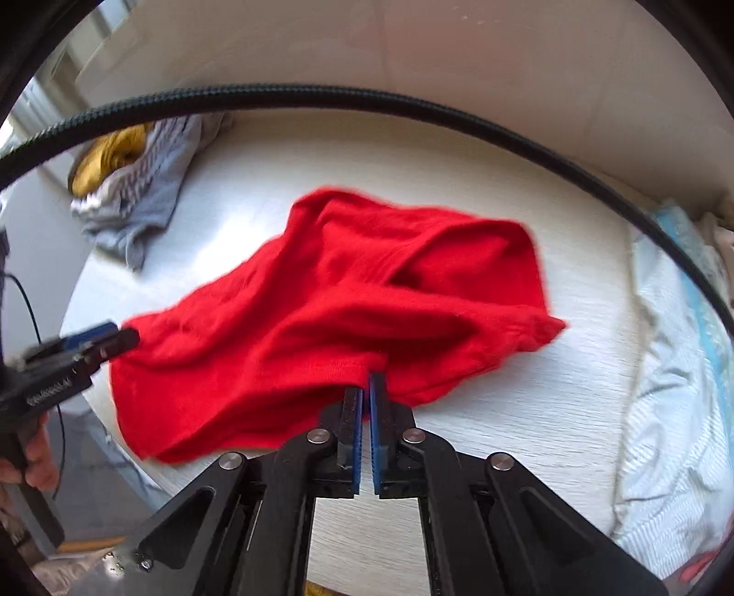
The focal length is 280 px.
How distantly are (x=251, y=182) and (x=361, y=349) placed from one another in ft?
0.620

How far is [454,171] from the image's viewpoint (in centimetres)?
19.0

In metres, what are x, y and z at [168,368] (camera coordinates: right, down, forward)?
(-0.117, 0.034, 0.136)

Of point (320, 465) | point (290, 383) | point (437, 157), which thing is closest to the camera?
point (320, 465)

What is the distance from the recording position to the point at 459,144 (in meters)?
0.198

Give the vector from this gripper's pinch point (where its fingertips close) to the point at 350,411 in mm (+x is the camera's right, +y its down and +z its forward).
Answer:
(-6, -4, -42)

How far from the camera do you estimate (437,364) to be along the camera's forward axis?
119 millimetres

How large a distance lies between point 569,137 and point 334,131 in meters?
0.211

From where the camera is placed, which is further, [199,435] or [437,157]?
[437,157]

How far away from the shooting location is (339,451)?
71 mm

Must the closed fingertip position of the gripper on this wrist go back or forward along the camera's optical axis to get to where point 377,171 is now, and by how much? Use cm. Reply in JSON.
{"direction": "forward", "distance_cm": 7.0}

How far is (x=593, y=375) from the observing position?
0.433 ft

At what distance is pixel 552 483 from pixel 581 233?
0.568 ft

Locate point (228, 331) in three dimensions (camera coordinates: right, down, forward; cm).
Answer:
(-7.0, 1.0, 13.3)

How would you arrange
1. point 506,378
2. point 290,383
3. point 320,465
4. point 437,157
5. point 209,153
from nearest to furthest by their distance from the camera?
point 320,465 < point 290,383 < point 506,378 < point 437,157 < point 209,153

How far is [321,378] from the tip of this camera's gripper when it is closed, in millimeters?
26

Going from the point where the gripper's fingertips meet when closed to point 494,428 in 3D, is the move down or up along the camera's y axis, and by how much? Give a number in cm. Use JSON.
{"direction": "down", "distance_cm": 2.8}

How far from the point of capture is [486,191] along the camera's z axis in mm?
181

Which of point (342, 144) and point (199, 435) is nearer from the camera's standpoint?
point (199, 435)

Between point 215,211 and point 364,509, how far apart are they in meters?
0.252

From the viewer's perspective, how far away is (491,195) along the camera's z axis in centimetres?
17.9

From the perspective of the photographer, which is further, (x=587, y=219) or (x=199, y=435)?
(x=587, y=219)

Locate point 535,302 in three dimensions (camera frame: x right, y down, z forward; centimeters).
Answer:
(9.2, -0.5, 13.3)

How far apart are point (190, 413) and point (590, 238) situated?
292mm

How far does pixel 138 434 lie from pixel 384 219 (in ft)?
0.649

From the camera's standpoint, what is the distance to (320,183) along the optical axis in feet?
0.667

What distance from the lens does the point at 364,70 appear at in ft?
0.595
